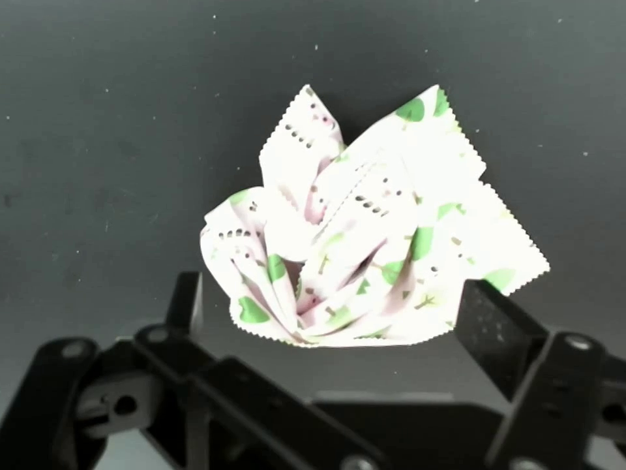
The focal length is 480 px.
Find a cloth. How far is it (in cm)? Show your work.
Pixel: (345, 247)
Edges: (230, 298), (474, 149)
Apparent size = sqrt((474 - 230)^2 + (298 - 149)^2) = 286 px
True size: about 13.8 cm
Depth = focal length * true size / apparent size = 480 * 13.8 / 286 = 23.2 cm
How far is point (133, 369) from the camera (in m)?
0.11
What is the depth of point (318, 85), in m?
0.24
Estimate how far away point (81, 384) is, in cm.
9.8
